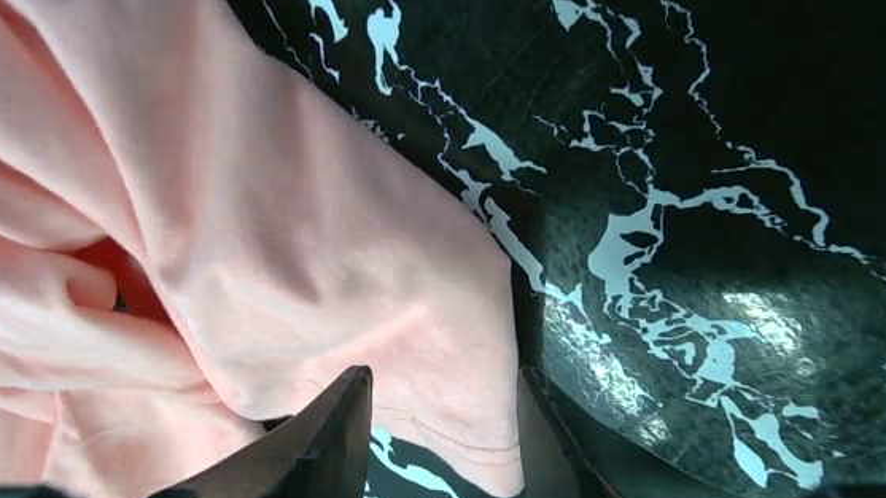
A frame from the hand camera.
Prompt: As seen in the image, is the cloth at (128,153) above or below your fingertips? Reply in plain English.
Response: The cloth at (128,153) appears above the fingertips in the image.

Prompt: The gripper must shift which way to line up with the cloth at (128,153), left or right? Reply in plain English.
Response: The cloth at (128,153) lies to the gripper's left.

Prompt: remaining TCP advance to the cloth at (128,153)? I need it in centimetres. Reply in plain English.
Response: The along-axis distance from the fingertips to the cloth at (128,153) works out to 4.7 centimetres.

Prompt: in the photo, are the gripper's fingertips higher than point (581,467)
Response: Yes.

